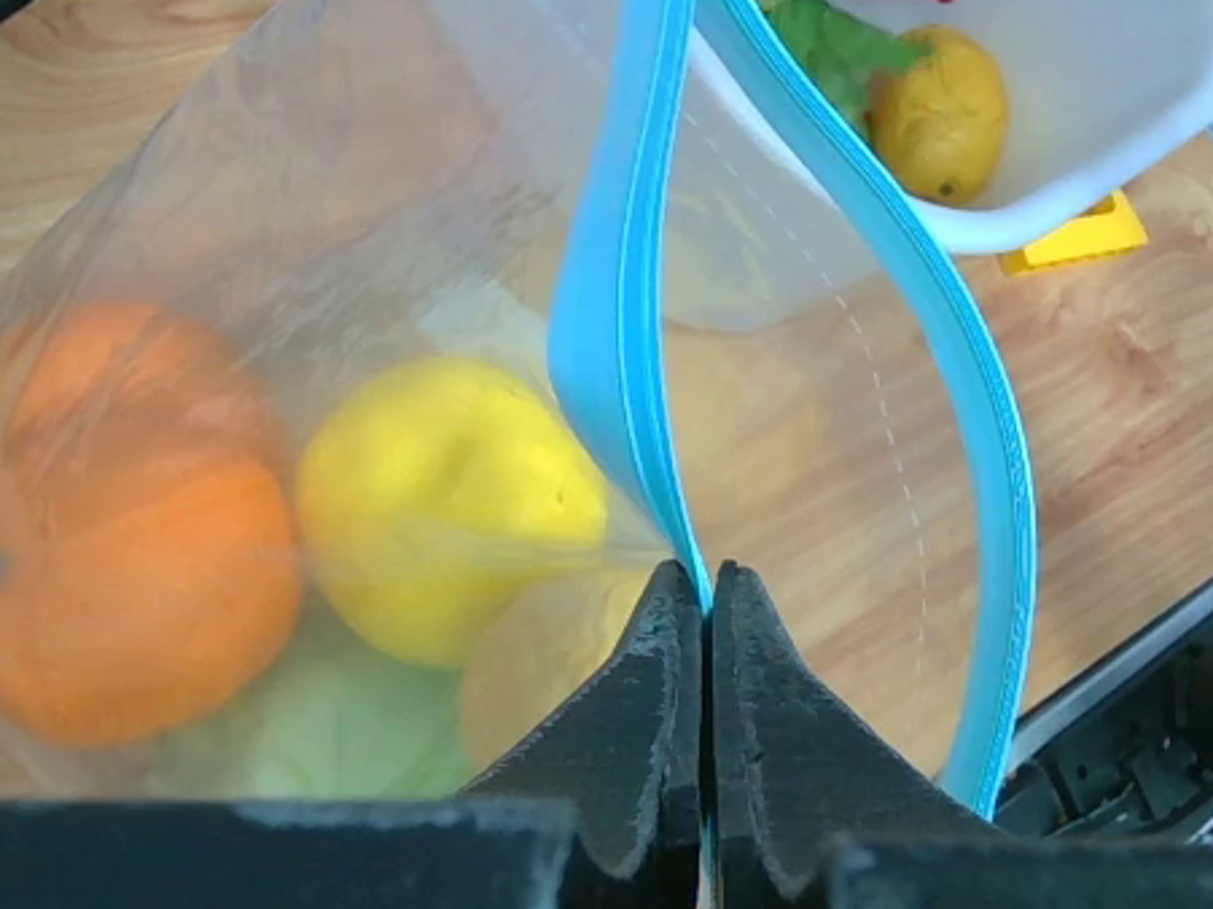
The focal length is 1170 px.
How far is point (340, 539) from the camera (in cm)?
25.5
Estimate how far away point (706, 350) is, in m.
0.455
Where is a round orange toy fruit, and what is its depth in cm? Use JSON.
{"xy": [111, 525], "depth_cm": 23.6}
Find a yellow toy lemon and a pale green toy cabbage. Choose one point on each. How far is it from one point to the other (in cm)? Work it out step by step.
Yellow toy lemon: at (447, 485), depth ~ 25.7 cm
Pale green toy cabbage: at (340, 727), depth ~ 26.4 cm
Difference in the image plane ~ 6.1 cm
Depth difference = 26.4 - 25.7 = 0.7 cm
Distance = sqrt(difference in the image plane**2 + depth difference**2) = sqrt(6.1**2 + 0.7**2) = 6.1 cm
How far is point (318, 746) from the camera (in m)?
0.265
